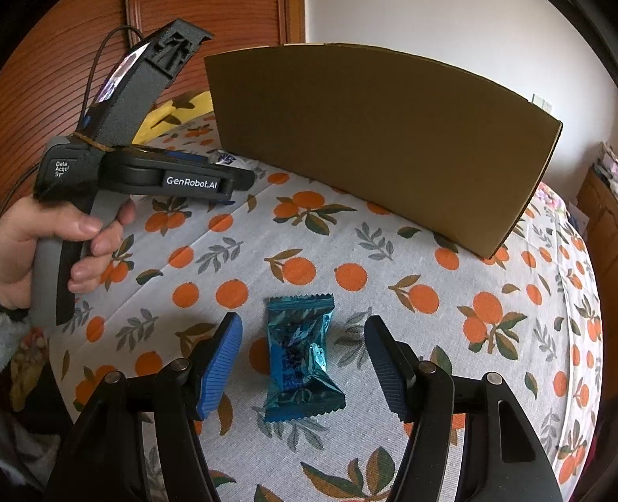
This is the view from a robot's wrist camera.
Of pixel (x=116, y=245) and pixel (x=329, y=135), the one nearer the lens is pixel (x=116, y=245).
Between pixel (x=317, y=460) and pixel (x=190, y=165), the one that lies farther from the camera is pixel (x=190, y=165).
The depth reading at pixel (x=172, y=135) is 33.3 centimetres.
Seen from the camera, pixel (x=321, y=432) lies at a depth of 9.2 centimetres.
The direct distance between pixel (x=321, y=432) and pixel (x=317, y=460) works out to 1.5 centimetres.
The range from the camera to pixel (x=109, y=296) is 13.6 centimetres.
